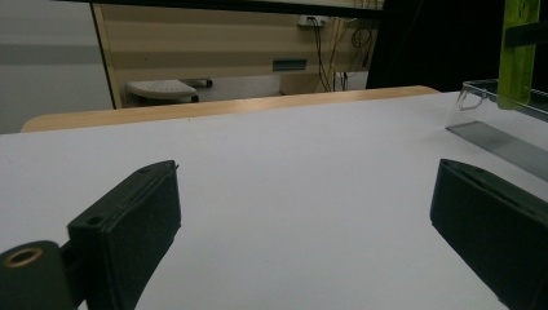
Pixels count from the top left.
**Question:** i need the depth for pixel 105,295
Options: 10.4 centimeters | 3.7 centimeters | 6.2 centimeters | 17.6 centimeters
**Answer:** 6.2 centimeters

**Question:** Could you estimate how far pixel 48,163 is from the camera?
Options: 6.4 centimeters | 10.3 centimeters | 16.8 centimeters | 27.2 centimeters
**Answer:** 27.2 centimeters

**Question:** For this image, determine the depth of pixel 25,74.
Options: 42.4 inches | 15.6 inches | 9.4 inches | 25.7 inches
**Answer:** 42.4 inches

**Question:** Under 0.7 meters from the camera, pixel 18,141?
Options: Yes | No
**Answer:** Yes

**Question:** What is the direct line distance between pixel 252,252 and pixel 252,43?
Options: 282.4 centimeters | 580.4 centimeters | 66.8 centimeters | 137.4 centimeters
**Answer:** 137.4 centimeters

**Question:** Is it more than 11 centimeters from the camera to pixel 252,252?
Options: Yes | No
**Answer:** Yes

